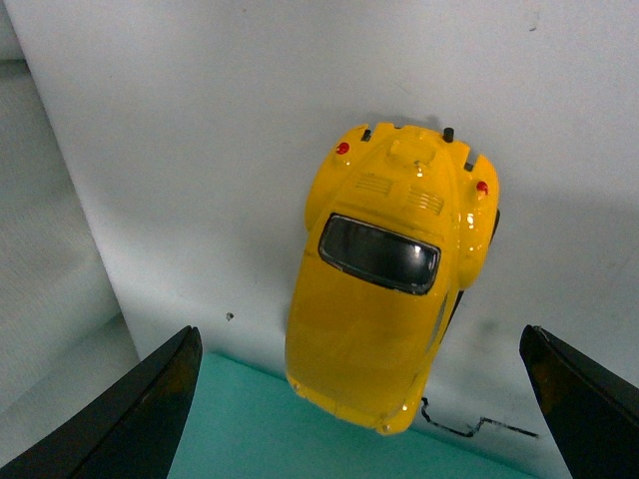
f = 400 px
What forward distance along the gripper's pointing direction separates the fingertips from the thin dark squiggle at column 467, row 434 (inches)? Format: JSON
Answer:
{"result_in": 0.6}
How far do I need to slide sideways to line up with the thin dark squiggle at column 467, row 434 (inches)? Format: JSON Use signs: + is left.
Answer:
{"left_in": -1.8}
tell me up or down in the wrist image to point at the thin dark squiggle at column 467, row 434
Format: JSON
Answer:
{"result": "down"}
